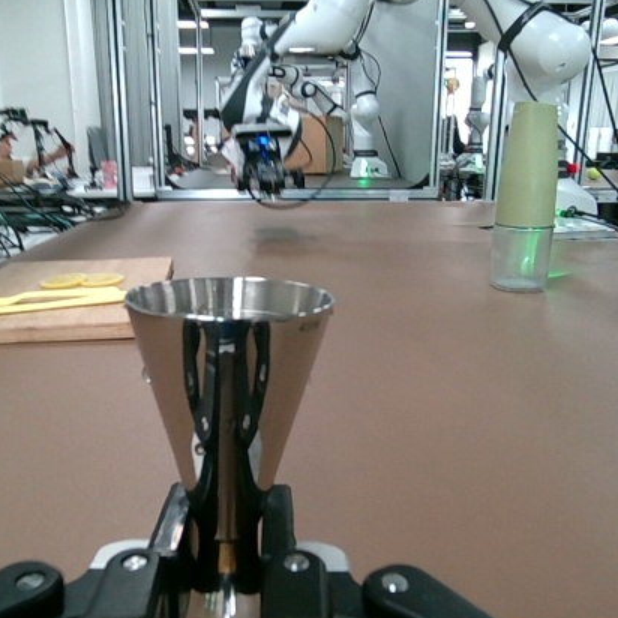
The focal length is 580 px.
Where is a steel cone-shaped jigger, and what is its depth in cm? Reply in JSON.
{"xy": [228, 344], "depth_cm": 11.0}
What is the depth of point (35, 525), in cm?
29.3
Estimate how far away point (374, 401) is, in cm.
43.3
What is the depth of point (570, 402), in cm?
42.9
